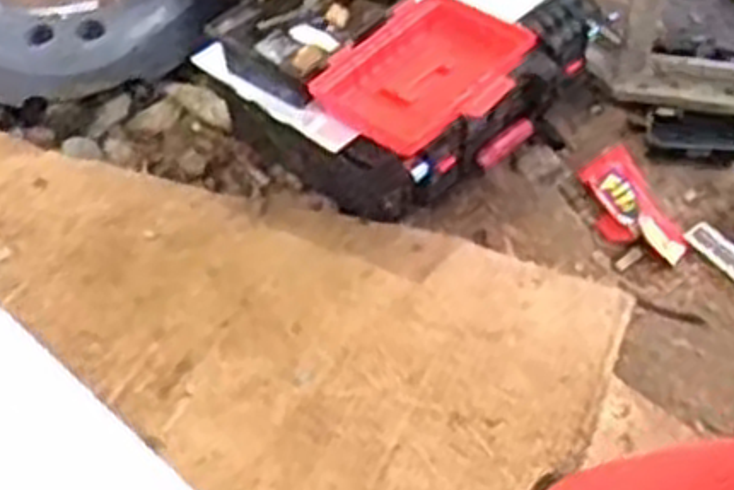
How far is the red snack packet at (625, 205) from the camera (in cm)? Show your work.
Endpoints: (598, 155), (672, 267)
Actual size ≈ 14.3 cm
Apparent size = sqrt((672 - 598)^2 + (267 - 155)^2) = 134 px
Focal length ≈ 1220 px
Distance from the camera = focal length * actual size / apparent size = 1220 * 14.3 / 134 = 130.2 cm
